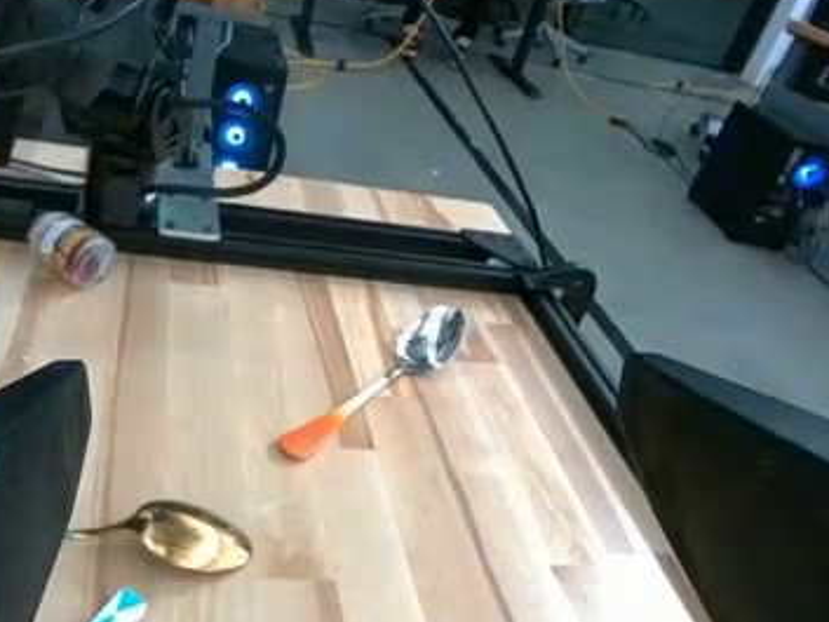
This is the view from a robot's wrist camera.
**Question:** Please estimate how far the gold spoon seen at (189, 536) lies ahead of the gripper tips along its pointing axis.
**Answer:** 8.8 in

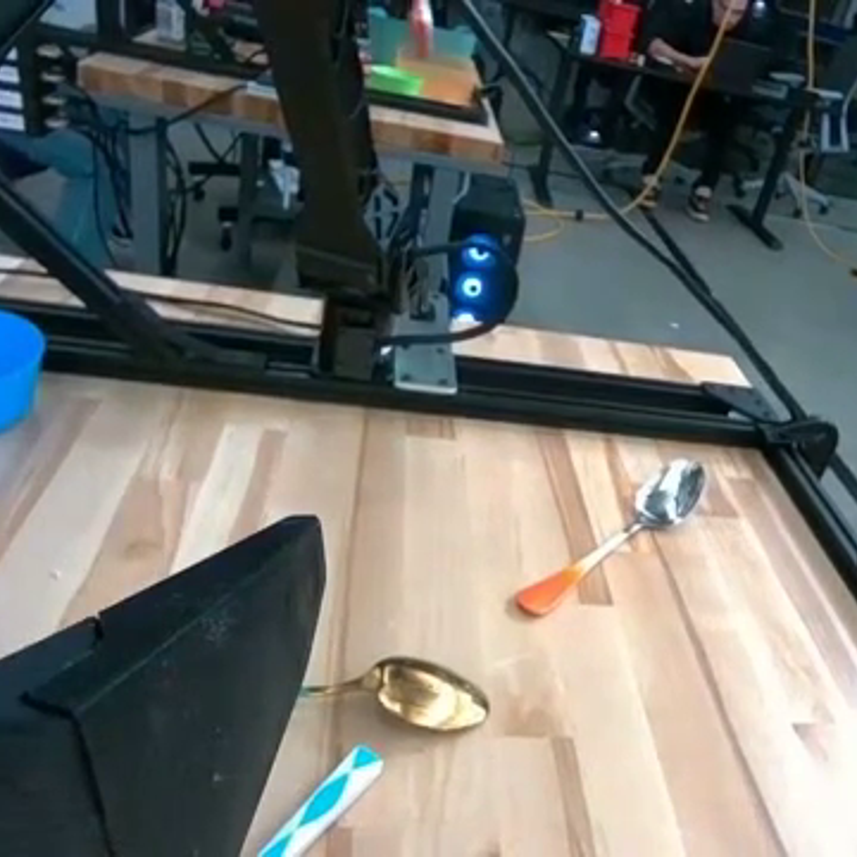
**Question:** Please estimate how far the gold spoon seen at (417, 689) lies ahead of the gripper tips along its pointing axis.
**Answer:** 8.9 in

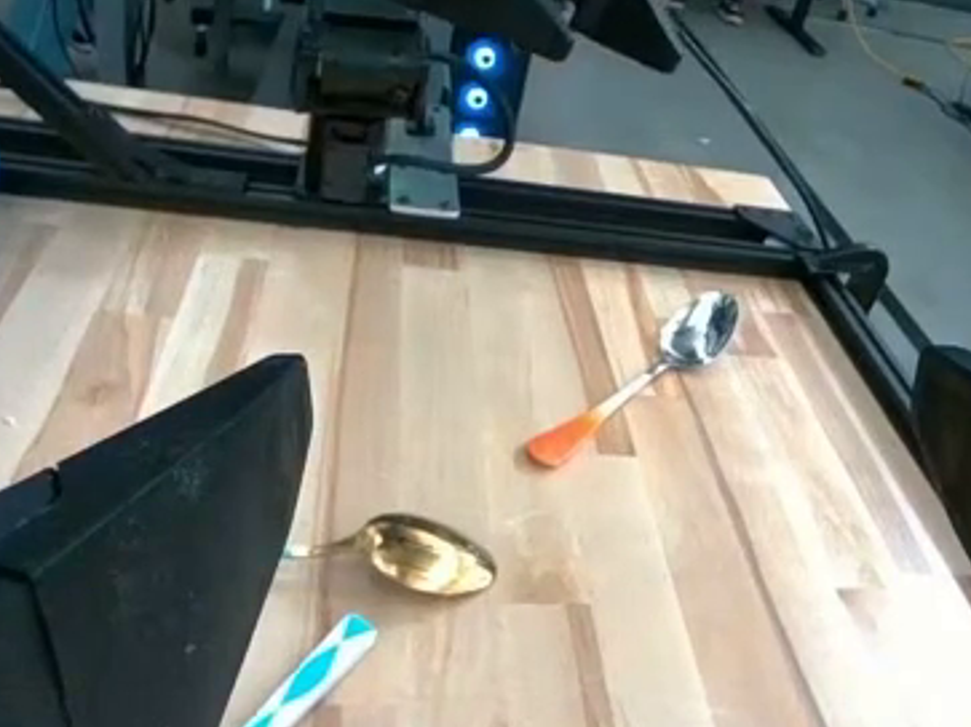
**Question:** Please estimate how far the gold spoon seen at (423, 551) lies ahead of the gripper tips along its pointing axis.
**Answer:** 8.9 in

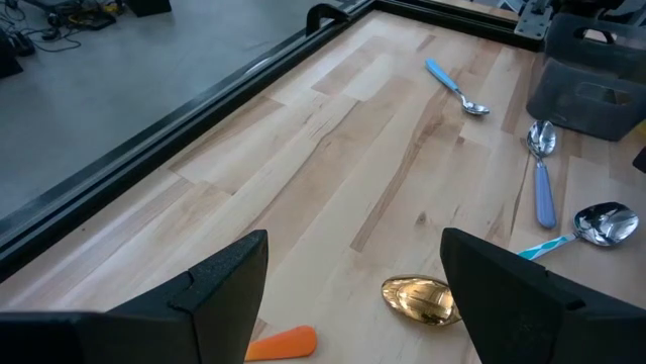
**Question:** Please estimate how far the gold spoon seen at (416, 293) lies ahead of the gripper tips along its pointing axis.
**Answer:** 5.1 in

